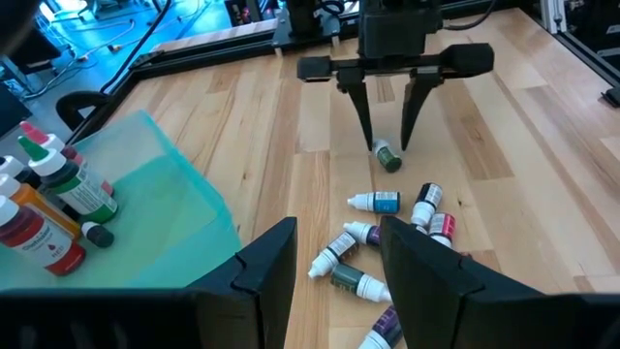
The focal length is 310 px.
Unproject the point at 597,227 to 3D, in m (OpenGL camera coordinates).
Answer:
(0.224, -0.039, -0.244)

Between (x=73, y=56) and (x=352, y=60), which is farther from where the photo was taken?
(x=73, y=56)

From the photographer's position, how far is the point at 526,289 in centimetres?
6.0

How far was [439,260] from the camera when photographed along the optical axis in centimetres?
7.2

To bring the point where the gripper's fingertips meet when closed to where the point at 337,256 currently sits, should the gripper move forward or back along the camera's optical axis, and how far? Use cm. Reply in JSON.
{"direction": "forward", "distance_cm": 14.7}

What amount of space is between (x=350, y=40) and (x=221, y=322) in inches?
23.35

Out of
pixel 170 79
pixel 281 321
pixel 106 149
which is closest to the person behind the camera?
pixel 281 321

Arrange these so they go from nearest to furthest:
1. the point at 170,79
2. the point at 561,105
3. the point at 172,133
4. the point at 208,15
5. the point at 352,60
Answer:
1. the point at 352,60
2. the point at 561,105
3. the point at 172,133
4. the point at 170,79
5. the point at 208,15

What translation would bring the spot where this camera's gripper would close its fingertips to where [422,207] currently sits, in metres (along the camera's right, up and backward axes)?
(0.085, -0.007, -0.160)

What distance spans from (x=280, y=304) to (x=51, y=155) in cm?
34.7

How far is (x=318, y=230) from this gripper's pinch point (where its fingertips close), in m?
0.19

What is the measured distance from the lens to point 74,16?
14.068 feet

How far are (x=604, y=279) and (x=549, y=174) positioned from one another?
0.10 metres

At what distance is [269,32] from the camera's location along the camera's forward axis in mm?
629

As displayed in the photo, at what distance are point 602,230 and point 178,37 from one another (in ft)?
11.89

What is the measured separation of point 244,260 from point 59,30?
17.549ft

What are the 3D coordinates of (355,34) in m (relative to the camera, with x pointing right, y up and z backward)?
(0.078, 0.258, -0.565)

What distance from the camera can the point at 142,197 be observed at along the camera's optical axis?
38.6cm

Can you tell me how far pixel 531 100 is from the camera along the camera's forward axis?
0.36 meters

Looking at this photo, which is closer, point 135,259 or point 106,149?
point 135,259

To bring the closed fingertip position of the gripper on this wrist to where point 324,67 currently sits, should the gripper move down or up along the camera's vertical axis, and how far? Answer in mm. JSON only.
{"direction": "up", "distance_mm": 126}

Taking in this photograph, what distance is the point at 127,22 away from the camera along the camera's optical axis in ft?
12.79

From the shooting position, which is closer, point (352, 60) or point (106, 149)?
point (352, 60)

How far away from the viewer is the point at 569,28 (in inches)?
17.51

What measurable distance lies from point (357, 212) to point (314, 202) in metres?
0.05

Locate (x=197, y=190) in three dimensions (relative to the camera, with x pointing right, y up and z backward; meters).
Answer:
(-0.136, -0.015, -0.370)

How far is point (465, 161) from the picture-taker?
318 mm
